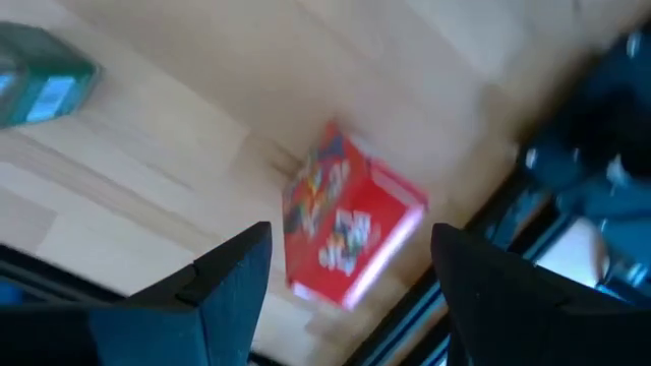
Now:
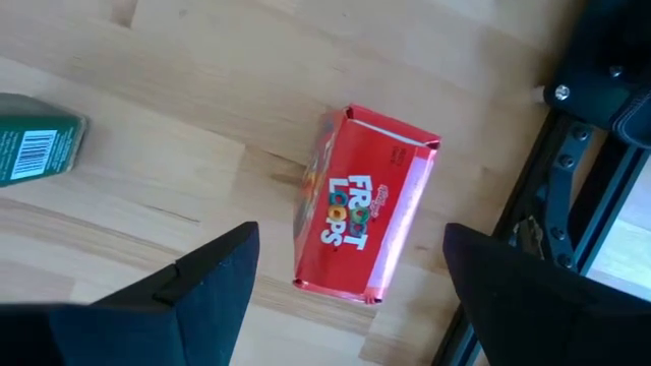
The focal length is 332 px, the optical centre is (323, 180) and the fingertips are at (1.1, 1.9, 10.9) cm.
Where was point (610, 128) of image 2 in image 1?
[553, 196]
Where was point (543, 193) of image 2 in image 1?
[491, 233]
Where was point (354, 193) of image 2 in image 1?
[354, 227]
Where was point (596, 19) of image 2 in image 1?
[577, 102]
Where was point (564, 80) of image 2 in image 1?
[537, 143]
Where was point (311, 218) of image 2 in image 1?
[312, 232]
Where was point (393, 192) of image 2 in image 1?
[383, 236]
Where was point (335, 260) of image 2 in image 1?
[325, 273]
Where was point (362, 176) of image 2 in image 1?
[364, 215]
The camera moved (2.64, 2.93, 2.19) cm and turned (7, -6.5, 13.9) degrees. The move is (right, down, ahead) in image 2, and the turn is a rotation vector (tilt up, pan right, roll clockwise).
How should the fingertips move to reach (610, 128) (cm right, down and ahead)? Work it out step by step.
In image 1: (553, 196)
Lens distortion: small
Corrected for the turn = (553, 196) rotated by (-7, 6.5, -13.9) degrees = (616, 174)
Shift in y = 174 − 128 = 46 px
Pixels from centre = 174 − 180 = -6 px
Depth = (focal length × move down − pixels from centre × move ahead) ÷ shift = (332 × 2.93 − (-6) × 2.19) ÷ 46 = (972.76 − (-13.14)) ÷ 46 = 985.9 ÷ 46 = 21.4 cm
Right of the camera ≈ 18.8 cm
Down from the camera ≈ -3.4 cm
From the fingertips = (right, down, depth) − fingertips = (18.8, -3.4, 21.4) − (1.1, 1.9, 10.9) = (17.7, -5.3, 10.5) cm
Would the fingertips close on that exact spot? no
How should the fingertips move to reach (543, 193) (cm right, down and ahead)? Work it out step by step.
In image 1: (491, 233)
Lens distortion: small
Corrected for the turn = (491, 233) rotated by (-7, 6.5, -13.9) degrees = (559, 229)
Shift in y = 229 − 193 = 36 px
Pixels from centre = 229 − 180 = 49 px
Depth = (focal length × move down − pixels from centre × move ahead) ÷ shift = (332 × 2.93 − 49 × 2.19) ÷ 36 = (972.76 − 107.31) ÷ 36 = 865.45 ÷ 36 = 24.0 cm
Right of the camera = (x − centre x) × depth ÷ focal length = (543 − 323) × 24.0 ÷ 332 = 15.9 cm
Down from the camera = (y − centre y) × depth ÷ focal length = (193 − 180) × 24.0 ÷ 332 = 0.9 cm
From the fingertips = (right, down, depth) − fingertips = (15.9, 0.9, 24.0) − (1.1, 1.9, 10.9) = (14.8, -1.0, 13.1) cm
Would the fingertips close on that exact spot? no
